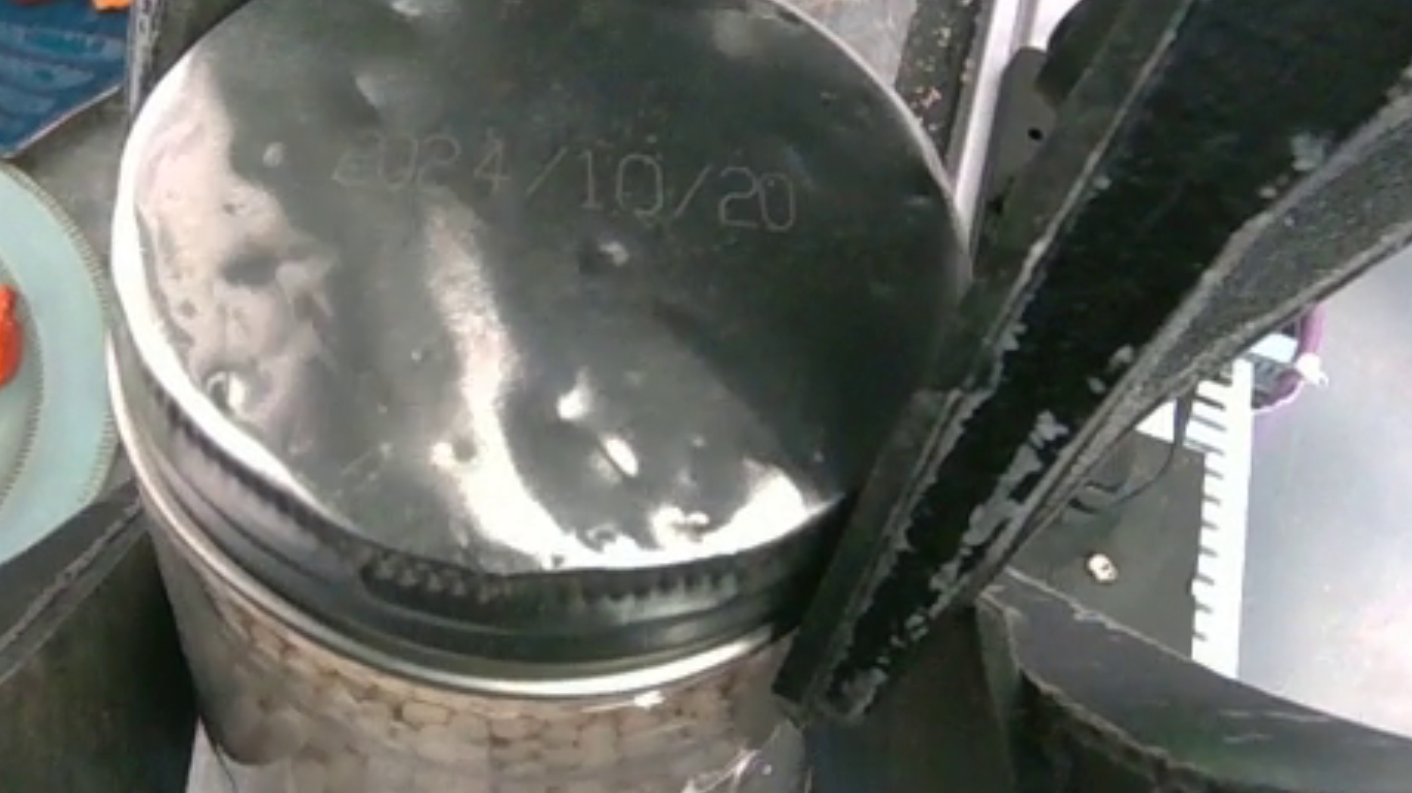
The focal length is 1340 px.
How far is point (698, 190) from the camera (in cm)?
8.5
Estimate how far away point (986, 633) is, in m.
0.092
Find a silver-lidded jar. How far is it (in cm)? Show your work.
Position in the image: (540, 249)
Edges: (123, 332), (795, 620)
Apparent size = sqrt((795 - 123)**2 + (620 - 332)**2) = 731 px
True size ~ 4.2 cm
Depth = focal length * true size / apparent size = 1340 * 4.2 / 731 = 7.7 cm
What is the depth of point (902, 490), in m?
0.071
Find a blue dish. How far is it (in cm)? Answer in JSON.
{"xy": [29, 54], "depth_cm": 50.2}
